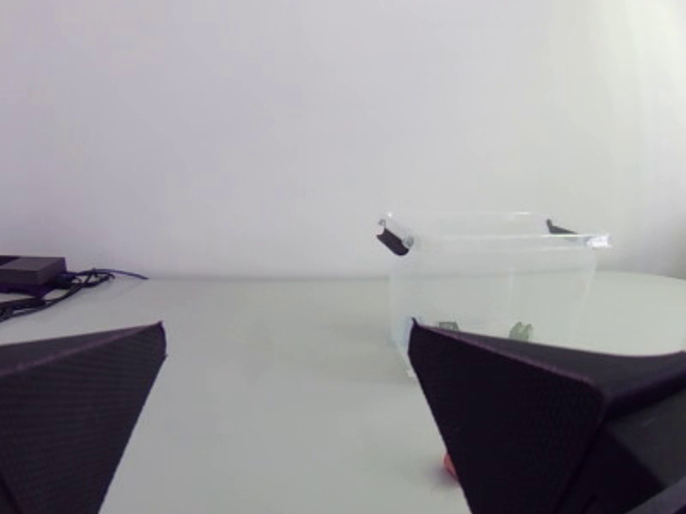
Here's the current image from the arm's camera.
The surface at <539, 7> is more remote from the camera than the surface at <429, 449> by 403 mm.
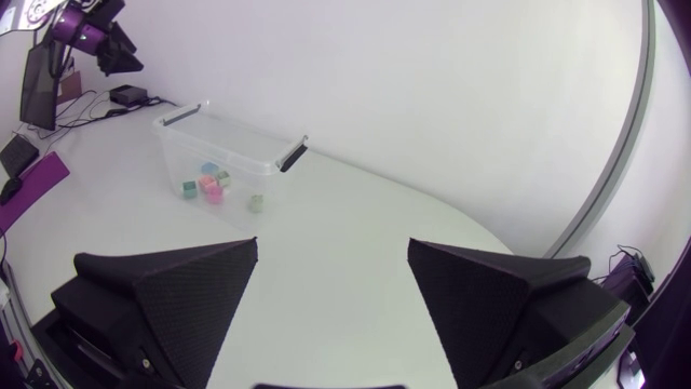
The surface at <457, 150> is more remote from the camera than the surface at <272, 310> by 328 mm.
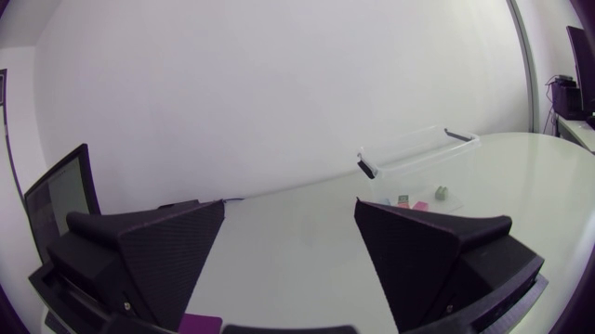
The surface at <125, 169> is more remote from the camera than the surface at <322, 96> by 134 mm.
